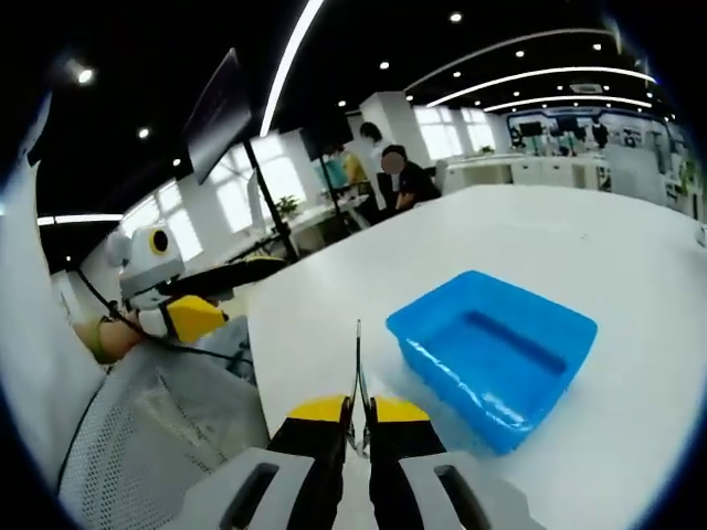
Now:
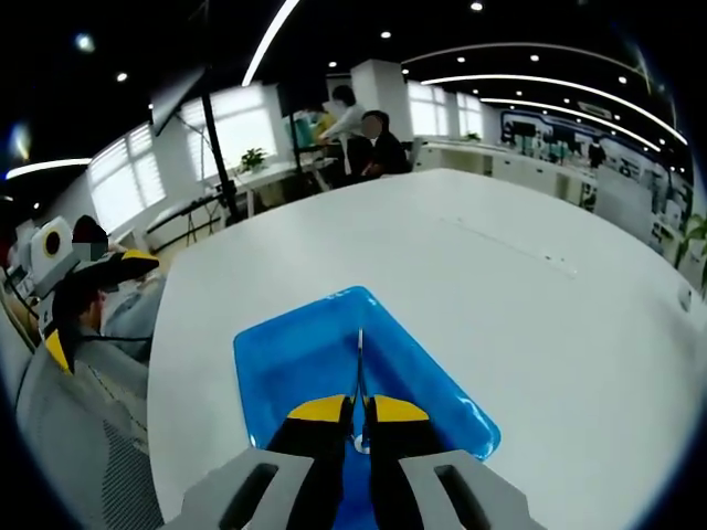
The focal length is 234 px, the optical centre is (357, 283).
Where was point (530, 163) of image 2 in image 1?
[546, 162]
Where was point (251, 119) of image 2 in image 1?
[276, 168]
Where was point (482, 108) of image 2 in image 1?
[487, 119]
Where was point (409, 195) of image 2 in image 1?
[457, 213]
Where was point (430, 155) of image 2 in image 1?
[453, 176]
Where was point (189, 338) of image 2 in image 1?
[303, 350]
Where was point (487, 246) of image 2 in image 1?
[536, 238]
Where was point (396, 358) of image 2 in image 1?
[509, 312]
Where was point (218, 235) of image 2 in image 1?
[288, 271]
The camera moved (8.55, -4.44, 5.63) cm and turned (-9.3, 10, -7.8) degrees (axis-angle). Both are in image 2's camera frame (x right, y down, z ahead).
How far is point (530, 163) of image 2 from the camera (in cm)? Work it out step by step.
Match in image 1: (546, 162)
Lens distortion: too large to triangulate
Depth by eye ≈ 160.7 cm
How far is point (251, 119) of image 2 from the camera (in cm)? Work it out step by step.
Match in image 1: (276, 168)
Lens distortion: too large to triangulate
Depth by eye ≈ 300.9 cm
